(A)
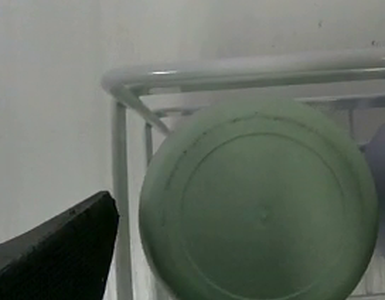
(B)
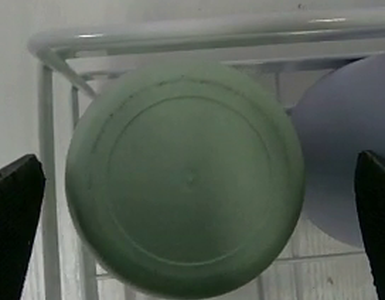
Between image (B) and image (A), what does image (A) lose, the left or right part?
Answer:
right
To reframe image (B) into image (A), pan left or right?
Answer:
left
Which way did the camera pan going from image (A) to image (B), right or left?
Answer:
right
